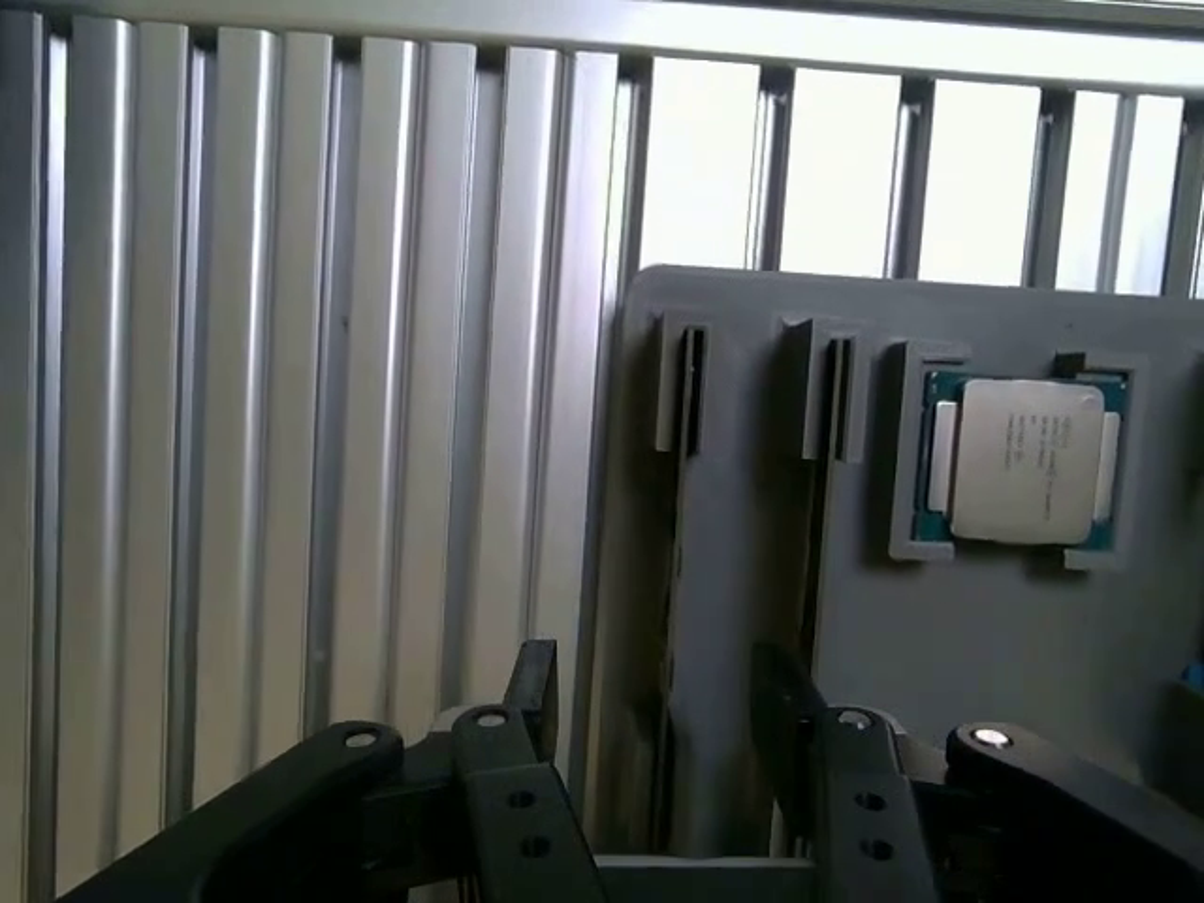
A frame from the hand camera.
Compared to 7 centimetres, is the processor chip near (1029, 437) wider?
No

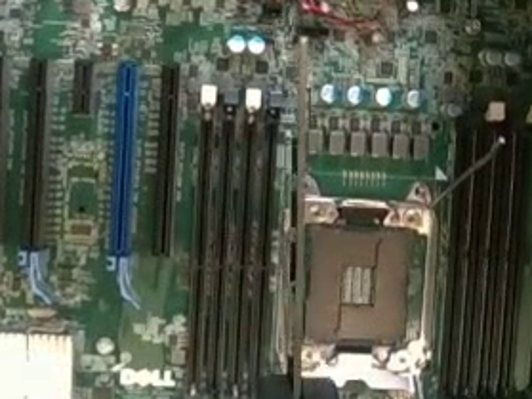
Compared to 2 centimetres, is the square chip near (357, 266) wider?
Yes

